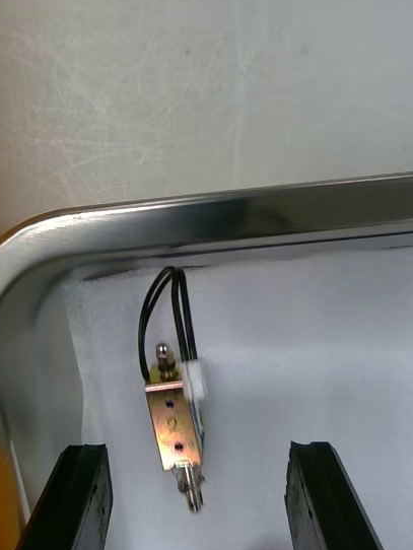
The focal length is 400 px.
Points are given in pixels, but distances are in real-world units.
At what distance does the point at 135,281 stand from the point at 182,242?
35 millimetres

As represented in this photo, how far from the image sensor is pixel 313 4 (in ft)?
0.377

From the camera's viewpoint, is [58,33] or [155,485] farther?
[155,485]

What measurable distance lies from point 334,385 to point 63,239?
100 millimetres

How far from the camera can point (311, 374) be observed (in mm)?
136

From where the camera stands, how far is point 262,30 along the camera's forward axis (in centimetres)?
11.6

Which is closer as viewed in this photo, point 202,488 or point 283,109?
point 283,109

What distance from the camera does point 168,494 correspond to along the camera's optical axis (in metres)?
0.146

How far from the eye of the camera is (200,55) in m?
0.117

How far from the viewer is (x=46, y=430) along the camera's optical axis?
0.125 metres

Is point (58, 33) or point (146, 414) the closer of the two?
point (58, 33)

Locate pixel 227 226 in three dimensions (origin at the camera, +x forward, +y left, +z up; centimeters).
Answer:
(9.8, -0.5, 1.2)

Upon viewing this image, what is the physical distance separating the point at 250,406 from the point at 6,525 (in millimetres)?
83

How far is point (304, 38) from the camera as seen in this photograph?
11.7 cm

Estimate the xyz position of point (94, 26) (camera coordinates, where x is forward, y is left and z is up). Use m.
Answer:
(0.115, 0.033, 0.074)

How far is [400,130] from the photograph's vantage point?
0.401 ft

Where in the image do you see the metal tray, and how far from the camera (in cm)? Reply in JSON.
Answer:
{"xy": [222, 222], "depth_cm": 9.8}

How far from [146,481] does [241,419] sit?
4.2cm
